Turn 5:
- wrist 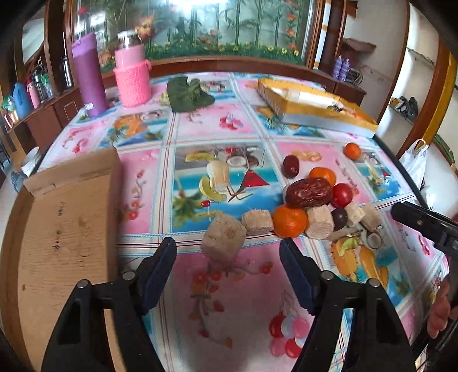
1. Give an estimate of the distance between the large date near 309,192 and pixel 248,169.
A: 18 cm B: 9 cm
B: 9 cm
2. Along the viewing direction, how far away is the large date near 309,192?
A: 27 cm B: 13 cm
B: 13 cm
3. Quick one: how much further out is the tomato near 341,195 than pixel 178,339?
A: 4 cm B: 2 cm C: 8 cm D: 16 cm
C: 8 cm
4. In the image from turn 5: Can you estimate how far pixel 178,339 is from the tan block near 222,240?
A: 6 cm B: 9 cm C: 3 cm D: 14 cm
B: 9 cm
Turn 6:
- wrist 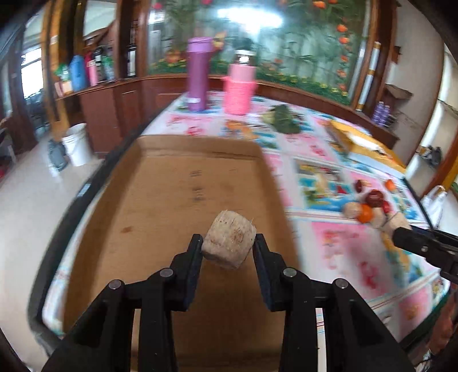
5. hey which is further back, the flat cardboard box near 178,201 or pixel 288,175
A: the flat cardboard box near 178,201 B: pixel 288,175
B: pixel 288,175
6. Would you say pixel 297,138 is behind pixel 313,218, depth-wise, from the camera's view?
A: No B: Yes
B: Yes
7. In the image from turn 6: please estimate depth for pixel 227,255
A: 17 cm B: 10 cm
B: 10 cm
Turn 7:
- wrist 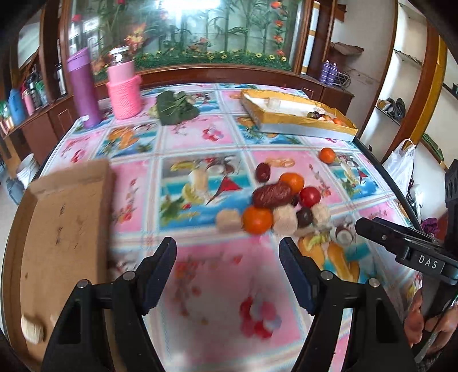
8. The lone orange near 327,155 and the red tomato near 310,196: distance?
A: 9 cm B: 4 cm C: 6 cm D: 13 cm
D: 13 cm
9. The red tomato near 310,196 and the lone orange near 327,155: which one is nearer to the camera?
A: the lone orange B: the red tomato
B: the red tomato
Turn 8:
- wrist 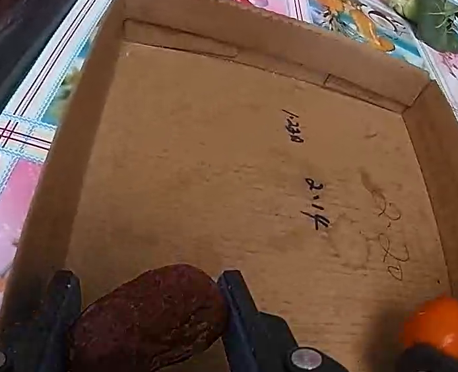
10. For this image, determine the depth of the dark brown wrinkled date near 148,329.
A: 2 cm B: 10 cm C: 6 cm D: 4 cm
B: 10 cm
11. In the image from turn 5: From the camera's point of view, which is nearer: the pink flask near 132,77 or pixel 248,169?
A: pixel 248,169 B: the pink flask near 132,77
A: pixel 248,169
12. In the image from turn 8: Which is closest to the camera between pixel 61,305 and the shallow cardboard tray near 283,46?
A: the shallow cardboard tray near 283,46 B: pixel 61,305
B: pixel 61,305
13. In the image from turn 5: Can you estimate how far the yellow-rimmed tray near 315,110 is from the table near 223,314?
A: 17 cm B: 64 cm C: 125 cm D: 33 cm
D: 33 cm
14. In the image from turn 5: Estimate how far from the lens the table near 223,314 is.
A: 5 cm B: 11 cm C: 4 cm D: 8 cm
B: 11 cm
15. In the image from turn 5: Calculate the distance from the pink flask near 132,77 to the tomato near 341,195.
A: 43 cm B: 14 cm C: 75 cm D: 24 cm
A: 43 cm
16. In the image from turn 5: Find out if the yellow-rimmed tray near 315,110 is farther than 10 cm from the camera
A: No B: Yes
B: Yes
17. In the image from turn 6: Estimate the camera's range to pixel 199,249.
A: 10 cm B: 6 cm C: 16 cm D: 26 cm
A: 10 cm
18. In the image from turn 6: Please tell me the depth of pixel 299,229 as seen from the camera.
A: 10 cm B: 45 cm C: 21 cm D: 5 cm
C: 21 cm
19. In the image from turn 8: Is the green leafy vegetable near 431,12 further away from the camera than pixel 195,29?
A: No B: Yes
B: Yes
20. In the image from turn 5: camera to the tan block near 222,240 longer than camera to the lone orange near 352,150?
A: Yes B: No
B: No
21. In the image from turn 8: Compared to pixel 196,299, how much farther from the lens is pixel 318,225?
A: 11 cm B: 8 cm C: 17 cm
B: 8 cm
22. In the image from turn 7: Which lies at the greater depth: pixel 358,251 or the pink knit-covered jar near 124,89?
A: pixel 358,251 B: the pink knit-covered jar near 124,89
B: the pink knit-covered jar near 124,89
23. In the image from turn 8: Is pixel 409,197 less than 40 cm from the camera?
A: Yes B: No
A: Yes
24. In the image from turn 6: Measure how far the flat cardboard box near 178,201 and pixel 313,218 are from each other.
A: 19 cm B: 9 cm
A: 19 cm
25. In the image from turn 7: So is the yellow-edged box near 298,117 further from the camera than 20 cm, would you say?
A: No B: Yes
B: Yes
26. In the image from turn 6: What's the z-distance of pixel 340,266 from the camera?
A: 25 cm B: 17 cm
B: 17 cm
